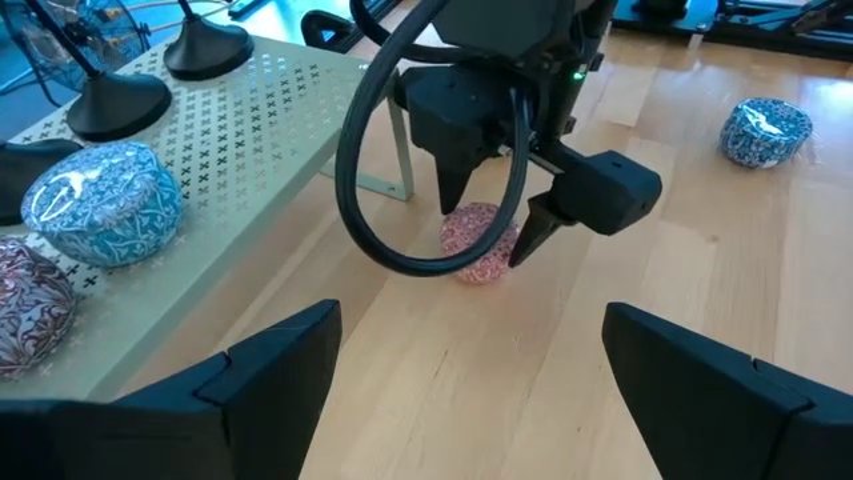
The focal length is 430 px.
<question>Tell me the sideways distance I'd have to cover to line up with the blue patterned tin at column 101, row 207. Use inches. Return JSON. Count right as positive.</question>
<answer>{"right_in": -6.3}</answer>
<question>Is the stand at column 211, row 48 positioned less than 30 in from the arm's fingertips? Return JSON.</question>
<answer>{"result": true}</answer>
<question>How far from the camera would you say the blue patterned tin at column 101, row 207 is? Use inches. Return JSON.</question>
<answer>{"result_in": 7.7}</answer>
